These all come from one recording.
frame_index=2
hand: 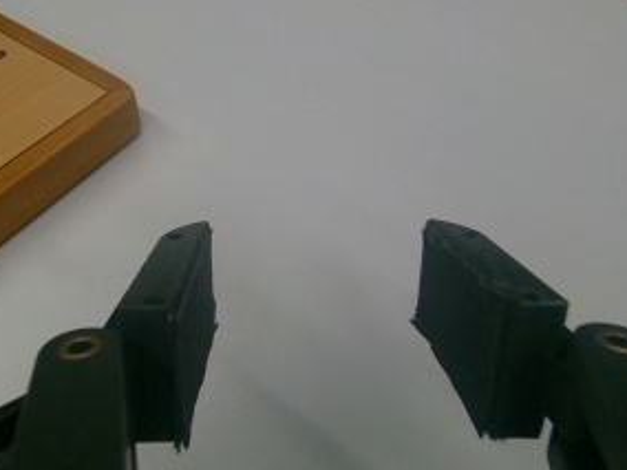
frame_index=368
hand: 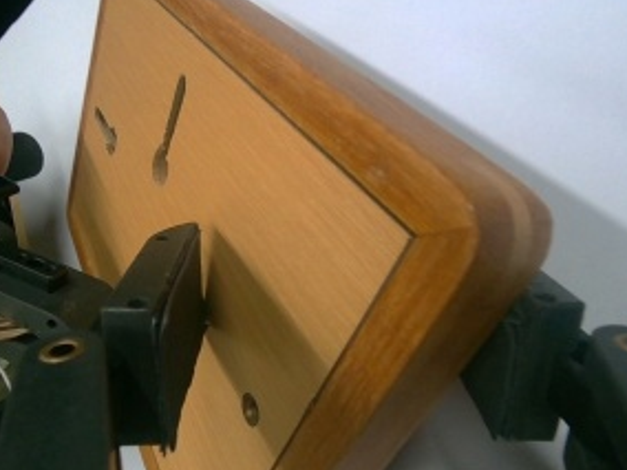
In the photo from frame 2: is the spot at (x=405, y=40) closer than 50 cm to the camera Yes
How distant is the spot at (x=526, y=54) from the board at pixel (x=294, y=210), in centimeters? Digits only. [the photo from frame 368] 11.6
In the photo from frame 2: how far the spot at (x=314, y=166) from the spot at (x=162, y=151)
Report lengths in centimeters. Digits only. 6.6
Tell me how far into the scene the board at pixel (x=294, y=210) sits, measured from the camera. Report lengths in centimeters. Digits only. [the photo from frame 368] 8.7
